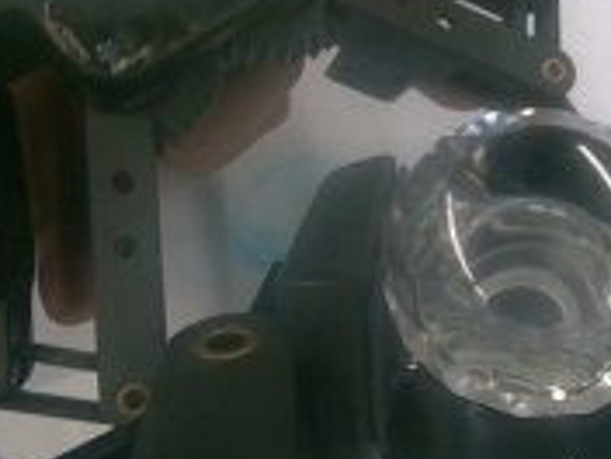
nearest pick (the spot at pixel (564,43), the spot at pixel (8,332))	the spot at pixel (8,332)
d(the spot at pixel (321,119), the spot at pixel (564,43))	0.101 meters
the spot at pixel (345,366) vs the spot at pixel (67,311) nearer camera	the spot at pixel (345,366)
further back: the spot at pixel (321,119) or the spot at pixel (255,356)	the spot at pixel (321,119)
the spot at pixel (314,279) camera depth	0.078 meters
